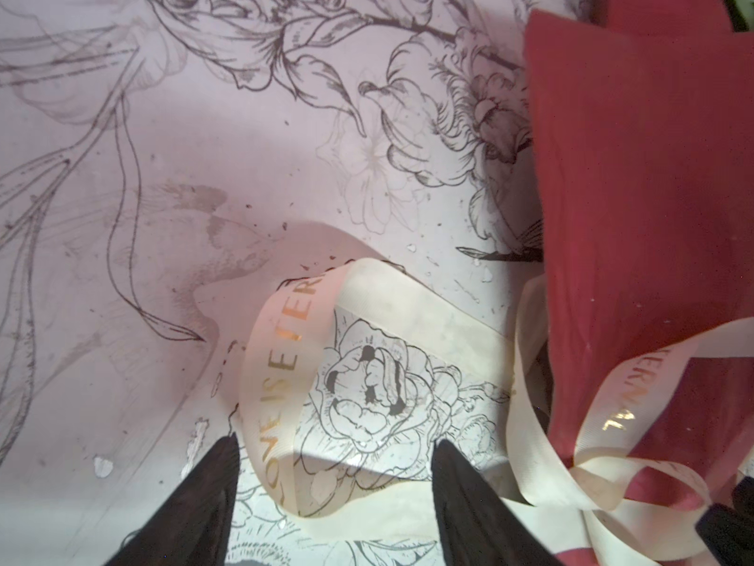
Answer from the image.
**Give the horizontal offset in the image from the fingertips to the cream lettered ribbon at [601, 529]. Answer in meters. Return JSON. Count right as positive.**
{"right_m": 0.14}

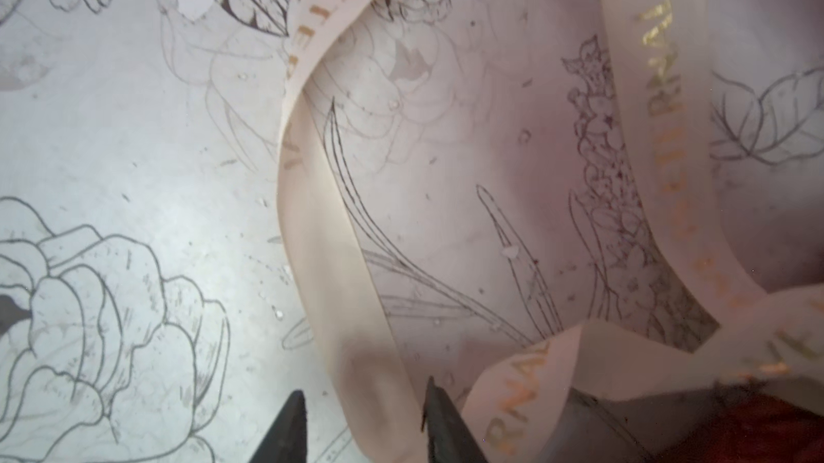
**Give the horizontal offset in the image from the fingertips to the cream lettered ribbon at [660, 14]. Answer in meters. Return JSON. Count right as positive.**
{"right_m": 0.10}

